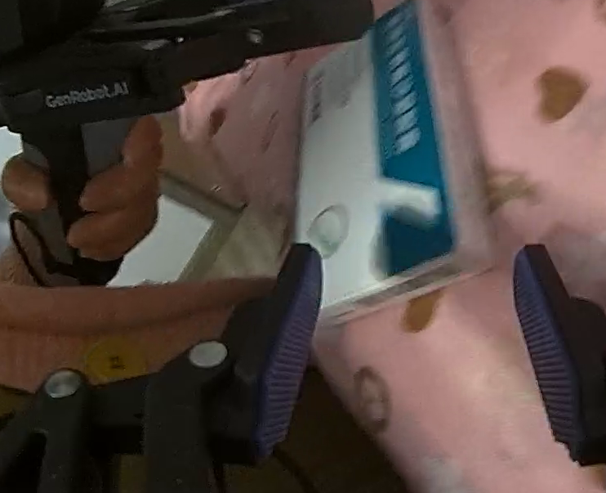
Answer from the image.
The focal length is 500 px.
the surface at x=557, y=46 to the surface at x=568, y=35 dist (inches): 0.2
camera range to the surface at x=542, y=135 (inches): 5.1
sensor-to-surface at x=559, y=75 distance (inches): 5.1
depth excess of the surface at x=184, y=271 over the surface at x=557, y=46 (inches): 59.7
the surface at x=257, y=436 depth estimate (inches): 3.0
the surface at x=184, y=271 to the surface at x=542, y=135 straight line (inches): 62.8
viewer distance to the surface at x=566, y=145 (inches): 4.8
